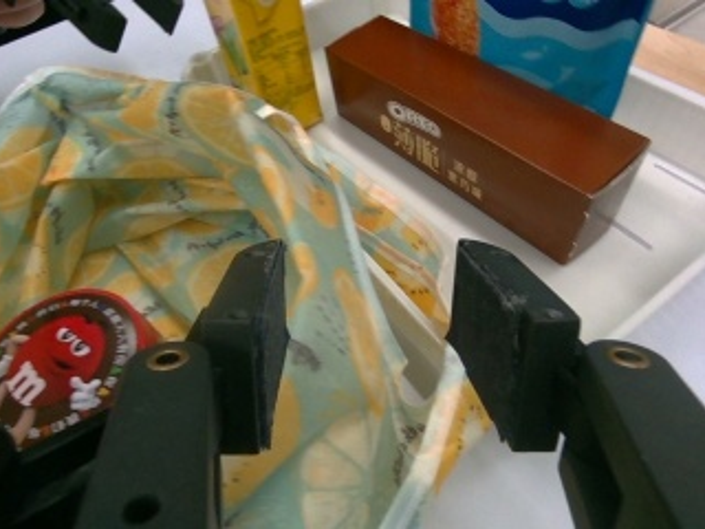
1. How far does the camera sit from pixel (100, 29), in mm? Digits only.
248
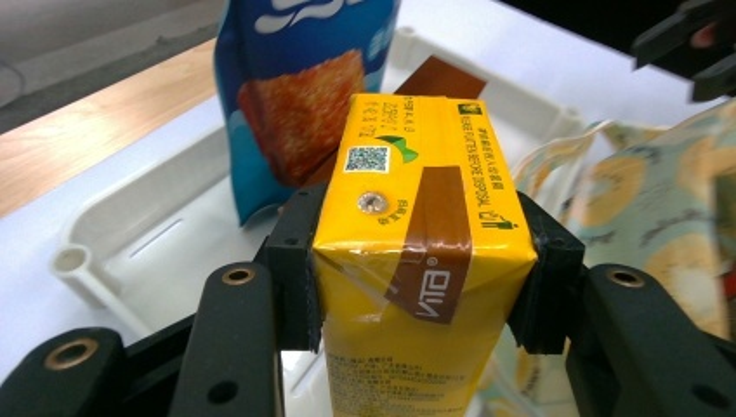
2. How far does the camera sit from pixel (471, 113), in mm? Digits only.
109
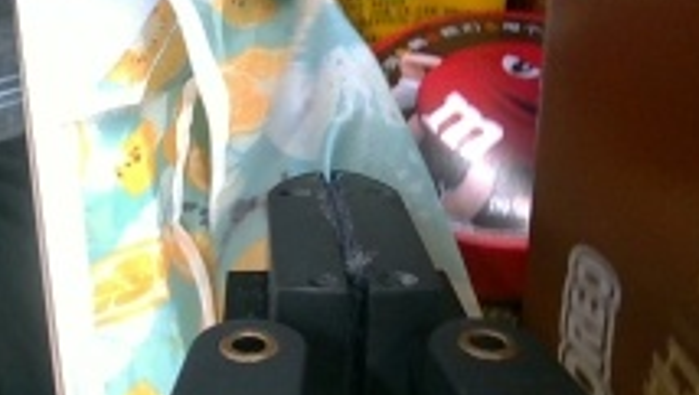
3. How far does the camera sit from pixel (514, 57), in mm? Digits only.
142
